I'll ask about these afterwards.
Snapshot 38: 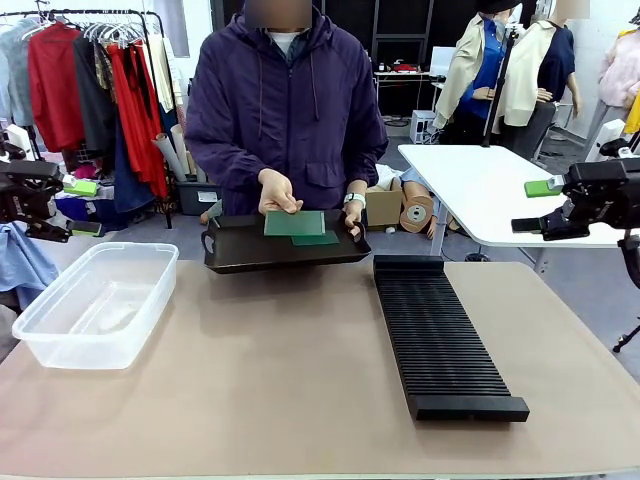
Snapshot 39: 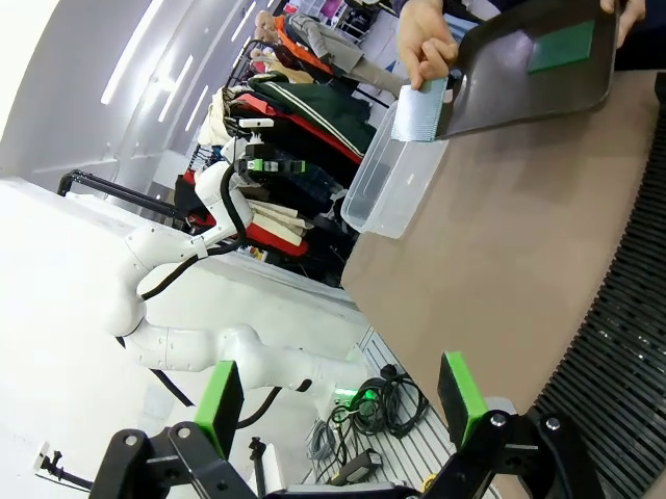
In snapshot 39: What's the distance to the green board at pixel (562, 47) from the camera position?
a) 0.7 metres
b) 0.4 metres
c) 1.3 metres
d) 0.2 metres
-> b) 0.4 metres
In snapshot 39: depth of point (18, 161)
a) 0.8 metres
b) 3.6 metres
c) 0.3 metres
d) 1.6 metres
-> d) 1.6 metres
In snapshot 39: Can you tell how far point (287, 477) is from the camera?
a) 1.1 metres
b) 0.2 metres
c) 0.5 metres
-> a) 1.1 metres
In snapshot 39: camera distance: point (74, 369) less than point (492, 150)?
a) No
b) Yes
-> a) No
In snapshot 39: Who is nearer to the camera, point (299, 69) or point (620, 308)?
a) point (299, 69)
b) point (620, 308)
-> b) point (620, 308)
